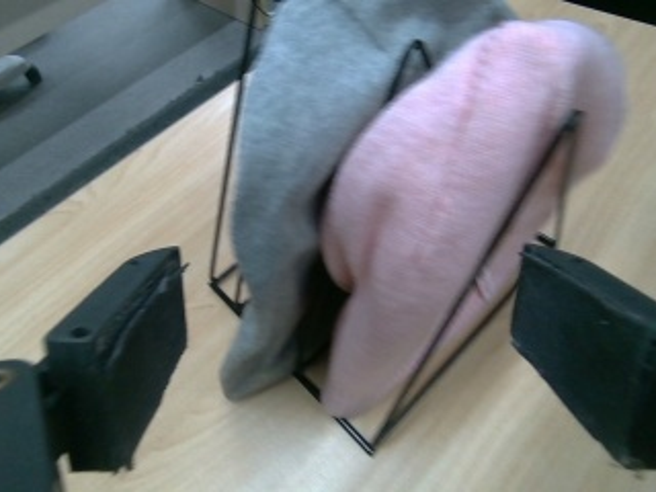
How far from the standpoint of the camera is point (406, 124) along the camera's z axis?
0.476 feet

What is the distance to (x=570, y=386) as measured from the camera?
3.20 inches

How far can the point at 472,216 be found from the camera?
0.145 metres

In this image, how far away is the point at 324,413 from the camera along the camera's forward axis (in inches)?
10.54

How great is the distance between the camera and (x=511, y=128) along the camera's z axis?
0.439 feet

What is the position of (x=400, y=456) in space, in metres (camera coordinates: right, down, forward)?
(0.041, 0.118, 0.252)

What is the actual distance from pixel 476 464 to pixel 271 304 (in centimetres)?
15.0

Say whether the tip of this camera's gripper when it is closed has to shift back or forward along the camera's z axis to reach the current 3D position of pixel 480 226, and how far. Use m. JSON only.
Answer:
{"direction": "forward", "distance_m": 0.034}

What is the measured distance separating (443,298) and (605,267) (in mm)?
199

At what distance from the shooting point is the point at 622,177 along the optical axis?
0.342 meters

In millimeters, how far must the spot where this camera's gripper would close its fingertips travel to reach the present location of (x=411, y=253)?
47

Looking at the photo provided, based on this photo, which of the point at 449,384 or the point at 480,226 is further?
the point at 449,384

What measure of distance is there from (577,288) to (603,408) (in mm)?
20

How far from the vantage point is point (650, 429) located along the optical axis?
2.70 inches

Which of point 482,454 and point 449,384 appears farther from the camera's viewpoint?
point 449,384

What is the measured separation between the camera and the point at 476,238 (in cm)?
15.1

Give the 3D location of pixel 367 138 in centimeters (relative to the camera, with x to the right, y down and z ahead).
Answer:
(1.4, -3.7, 15.5)

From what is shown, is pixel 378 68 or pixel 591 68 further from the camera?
pixel 378 68

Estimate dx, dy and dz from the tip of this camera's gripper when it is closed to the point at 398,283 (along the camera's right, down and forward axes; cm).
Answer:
(2.2, 0.6, 4.7)

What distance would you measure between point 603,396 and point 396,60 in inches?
5.45

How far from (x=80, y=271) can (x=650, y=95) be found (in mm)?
494

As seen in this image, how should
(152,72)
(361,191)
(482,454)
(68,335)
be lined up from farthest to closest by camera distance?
(152,72) → (482,454) → (361,191) → (68,335)

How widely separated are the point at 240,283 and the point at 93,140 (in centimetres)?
125.6

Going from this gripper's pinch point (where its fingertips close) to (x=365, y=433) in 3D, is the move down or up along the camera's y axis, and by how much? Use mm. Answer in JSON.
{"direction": "down", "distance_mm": 102}

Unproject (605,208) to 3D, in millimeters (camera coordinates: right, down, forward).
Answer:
(199, -27, 329)

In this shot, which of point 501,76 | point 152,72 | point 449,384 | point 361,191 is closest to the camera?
point 501,76

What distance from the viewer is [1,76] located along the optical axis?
4.652 feet
